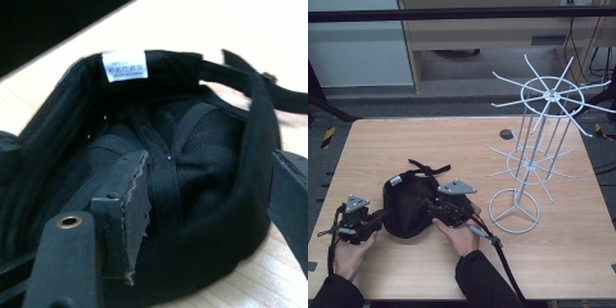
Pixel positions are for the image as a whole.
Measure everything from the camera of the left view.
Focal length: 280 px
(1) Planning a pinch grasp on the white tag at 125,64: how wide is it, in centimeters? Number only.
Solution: 2.0
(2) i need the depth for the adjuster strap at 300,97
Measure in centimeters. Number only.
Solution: 21.2
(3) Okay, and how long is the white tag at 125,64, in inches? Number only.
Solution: 1.2
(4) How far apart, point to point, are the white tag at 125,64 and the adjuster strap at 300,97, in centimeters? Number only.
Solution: 13.4
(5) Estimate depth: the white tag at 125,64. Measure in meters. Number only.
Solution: 0.201
